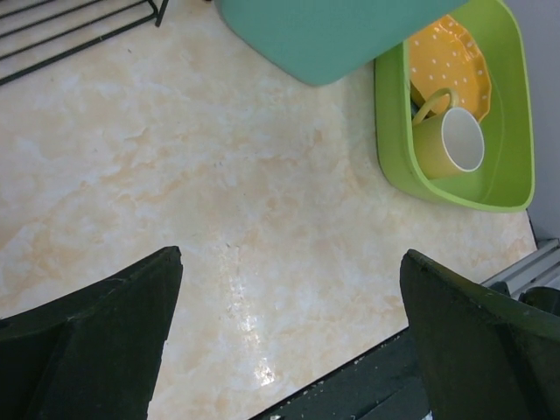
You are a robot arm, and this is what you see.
**What is the Euclidean distance between the mug at (446, 136) and the plate at (446, 59)?
a) 14.1 inches b) 26.5 inches c) 7.5 inches d) 4.0 inches**
c

**narrower than 5 inches, the mug at (446, 136)?
a) No b) Yes**
b

